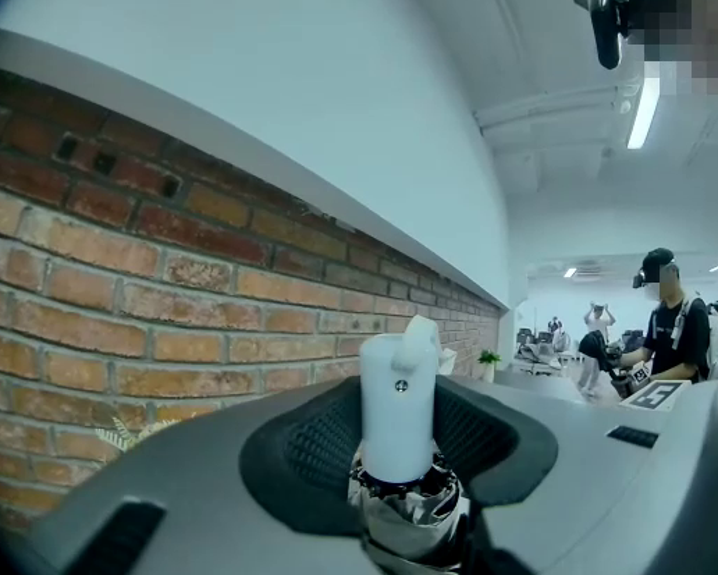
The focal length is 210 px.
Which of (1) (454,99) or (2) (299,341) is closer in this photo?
(2) (299,341)

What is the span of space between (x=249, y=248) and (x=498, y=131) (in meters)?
1.973

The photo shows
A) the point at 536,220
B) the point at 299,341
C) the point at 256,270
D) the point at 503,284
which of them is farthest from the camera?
the point at 536,220

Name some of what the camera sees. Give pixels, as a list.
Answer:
- umbrella (413,531)

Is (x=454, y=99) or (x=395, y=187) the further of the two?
(x=454, y=99)

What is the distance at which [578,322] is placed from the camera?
130.80 inches

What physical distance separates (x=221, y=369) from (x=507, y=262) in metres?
2.561

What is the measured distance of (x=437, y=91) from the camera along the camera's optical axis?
0.640 metres

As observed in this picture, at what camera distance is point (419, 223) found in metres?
0.503

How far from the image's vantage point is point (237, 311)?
0.340 meters

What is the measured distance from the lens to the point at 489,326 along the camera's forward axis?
1.784 meters

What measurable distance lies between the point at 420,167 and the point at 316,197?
1.114 feet

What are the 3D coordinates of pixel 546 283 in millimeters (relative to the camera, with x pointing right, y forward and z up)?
(4425, 3852, 57)

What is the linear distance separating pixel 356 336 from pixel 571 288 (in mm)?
5799

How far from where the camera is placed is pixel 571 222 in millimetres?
1783

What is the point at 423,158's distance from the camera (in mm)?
529

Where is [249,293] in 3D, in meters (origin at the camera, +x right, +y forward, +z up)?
(-0.191, 0.356, -0.011)

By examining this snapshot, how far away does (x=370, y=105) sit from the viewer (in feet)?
1.188
